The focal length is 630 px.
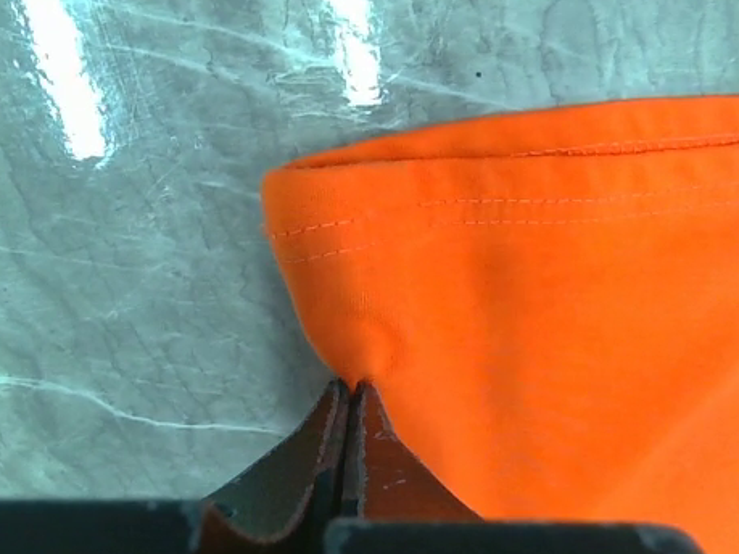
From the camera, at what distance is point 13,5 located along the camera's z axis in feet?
0.46

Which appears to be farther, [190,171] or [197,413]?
[197,413]

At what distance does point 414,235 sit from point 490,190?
0.02 meters

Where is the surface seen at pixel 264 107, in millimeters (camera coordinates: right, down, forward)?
(-25, -41, 155)

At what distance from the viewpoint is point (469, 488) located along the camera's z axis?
0.20 metres

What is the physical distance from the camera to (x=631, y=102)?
0.554 ft

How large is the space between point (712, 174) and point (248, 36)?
0.13 meters

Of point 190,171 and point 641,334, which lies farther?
point 641,334

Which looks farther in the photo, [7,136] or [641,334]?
[641,334]

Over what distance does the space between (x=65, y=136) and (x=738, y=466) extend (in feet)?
0.77

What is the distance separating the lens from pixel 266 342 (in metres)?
0.17

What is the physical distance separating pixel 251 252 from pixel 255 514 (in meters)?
0.10

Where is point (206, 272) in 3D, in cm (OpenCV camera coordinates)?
(-4.2, -0.1, 16.6)

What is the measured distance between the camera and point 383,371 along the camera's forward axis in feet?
0.57

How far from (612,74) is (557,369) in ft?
0.27

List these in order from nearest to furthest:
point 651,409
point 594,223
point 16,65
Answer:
point 16,65
point 594,223
point 651,409

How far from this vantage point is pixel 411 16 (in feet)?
0.51

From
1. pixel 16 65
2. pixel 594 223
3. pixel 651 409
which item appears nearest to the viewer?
pixel 16 65

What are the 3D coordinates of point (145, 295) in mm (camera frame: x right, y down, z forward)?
(-58, 5, 165)

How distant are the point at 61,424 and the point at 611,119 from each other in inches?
6.70

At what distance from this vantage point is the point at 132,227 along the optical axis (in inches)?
6.24

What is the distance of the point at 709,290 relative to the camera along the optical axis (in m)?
0.19

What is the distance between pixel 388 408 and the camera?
17.9 cm
